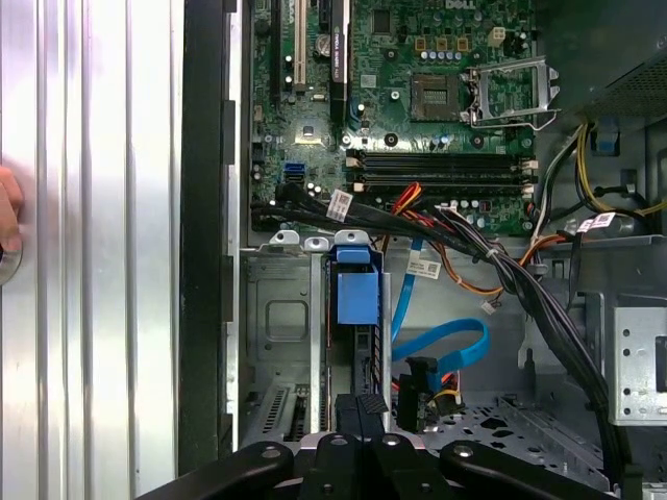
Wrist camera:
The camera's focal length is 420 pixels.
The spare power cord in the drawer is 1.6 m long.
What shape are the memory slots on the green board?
Long, thin rectangles

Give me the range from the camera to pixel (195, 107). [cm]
about 19.5 cm

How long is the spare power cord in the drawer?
1.6 m

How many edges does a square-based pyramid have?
A square-based pyramid has eight edges.

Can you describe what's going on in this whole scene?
An opened desktop computer case is seen from above, with a green circuit board at the top and bundles of cables running across the middle. A robot's black gripper reaches in from the bottom edge. A ridged metal surface is on the left, where part of someone's hand is just visible.

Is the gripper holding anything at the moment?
Nothing that I can see

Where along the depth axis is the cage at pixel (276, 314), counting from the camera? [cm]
about 36.4 cm

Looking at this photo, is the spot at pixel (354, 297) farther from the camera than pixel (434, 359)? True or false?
true

